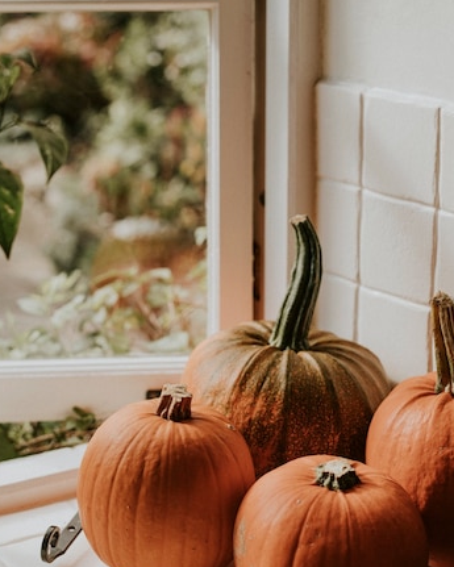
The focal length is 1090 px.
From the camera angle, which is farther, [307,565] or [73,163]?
[73,163]

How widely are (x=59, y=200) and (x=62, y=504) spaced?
64cm

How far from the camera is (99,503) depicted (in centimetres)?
107

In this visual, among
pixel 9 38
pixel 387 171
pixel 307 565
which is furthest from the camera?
pixel 9 38

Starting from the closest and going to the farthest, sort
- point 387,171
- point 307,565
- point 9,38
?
point 307,565 → point 387,171 → point 9,38

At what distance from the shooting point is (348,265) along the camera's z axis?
53.7 inches

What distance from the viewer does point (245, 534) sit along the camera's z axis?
3.32ft

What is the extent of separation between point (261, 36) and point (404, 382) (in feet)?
1.71

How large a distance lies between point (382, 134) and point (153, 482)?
1.64ft

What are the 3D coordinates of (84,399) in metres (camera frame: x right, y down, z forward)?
(-0.19, 0.16, 1.47)

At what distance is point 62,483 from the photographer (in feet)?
4.27

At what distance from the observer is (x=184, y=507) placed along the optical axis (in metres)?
1.04

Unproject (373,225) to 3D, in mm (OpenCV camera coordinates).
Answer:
(176, -70, 1311)

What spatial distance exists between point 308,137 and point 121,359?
40 cm

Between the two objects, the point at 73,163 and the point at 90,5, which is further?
the point at 73,163

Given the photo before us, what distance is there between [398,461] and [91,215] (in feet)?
2.77

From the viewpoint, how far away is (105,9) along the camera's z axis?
1.38 meters

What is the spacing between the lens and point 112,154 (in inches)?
66.7

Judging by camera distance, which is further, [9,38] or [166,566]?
[9,38]

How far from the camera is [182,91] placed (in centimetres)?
158

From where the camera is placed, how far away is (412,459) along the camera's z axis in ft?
3.50

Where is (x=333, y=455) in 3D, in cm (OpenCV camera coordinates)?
(11, 18, 115)

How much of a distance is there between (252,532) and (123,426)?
0.55 feet
